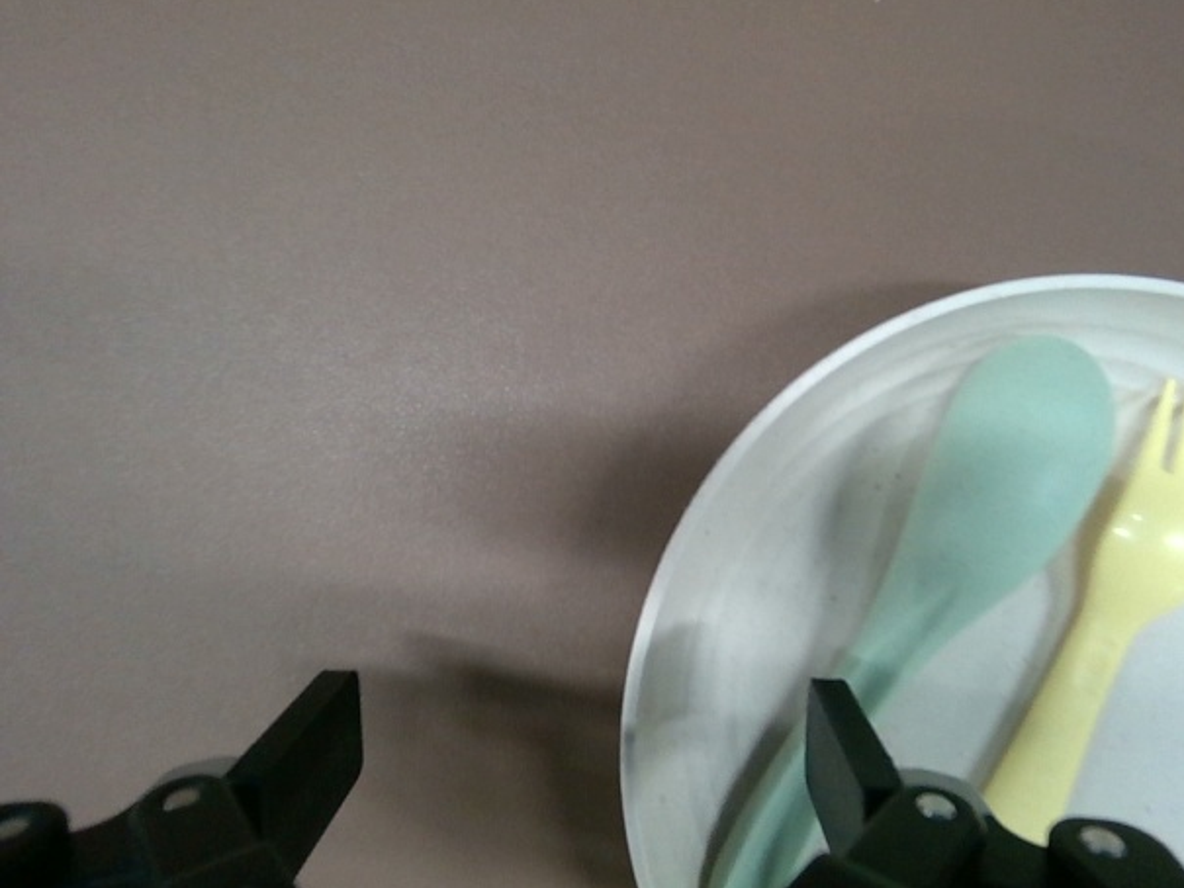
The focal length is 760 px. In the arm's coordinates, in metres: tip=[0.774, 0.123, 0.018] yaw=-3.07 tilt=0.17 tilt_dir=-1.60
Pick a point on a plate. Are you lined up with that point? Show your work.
Plate: at (783, 542)
Spot straight below the gripper: (588, 700)
Offset right in the picture ≈ 0.047 m
Offset up in the picture ≈ 0.037 m
Picture right, in the arm's axes = (cos(yaw), sin(yaw)) = (cos(-3.07), sin(-3.07)) = (-0.997, -0.072)
Picture up, in the arm's axes = (-sin(yaw), cos(yaw)) = (0.072, -0.997)
Move = offset right × picture right + offset up × picture up = 0.047 × (-0.997, -0.072) + 0.037 × (0.072, -0.997) = (-0.044, -0.040) m
New position = tip + move = (0.774, 0.123) + (-0.044, -0.040) = (0.730, 0.083) m
Length of the move = √((-0.044)² + (-0.040)²) = 0.059 m
Lined up (within 0.02 m)? 0.059 ≥ 0.02, so no
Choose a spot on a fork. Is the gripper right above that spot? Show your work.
Fork: at (1145, 542)
Spot straight below the gripper: (588, 700)
Offset right in the picture ≈ 0.125 m
Offset up in the picture ≈ 0.036 m
Picture right, in the arm's axes = (cos(yaw), sin(yaw)) = (cos(-3.07), sin(-3.07)) = (-0.997, -0.072)
Picture up, in the arm's axes = (-sin(yaw), cos(yaw)) = (0.072, -0.997)
Move = offset right × picture right + offset up × picture up = 0.125 × (-0.997, -0.072) + 0.036 × (0.072, -0.997) = (-0.122, -0.045) m
New position = tip + move = (0.774, 0.123) + (-0.122, -0.045) = (0.652, 0.078) m
Length of the move = √((-0.122)² + (-0.045)²) = 0.130 m
Lined up (within 0.02 m)? 0.130 ≥ 0.02, so no
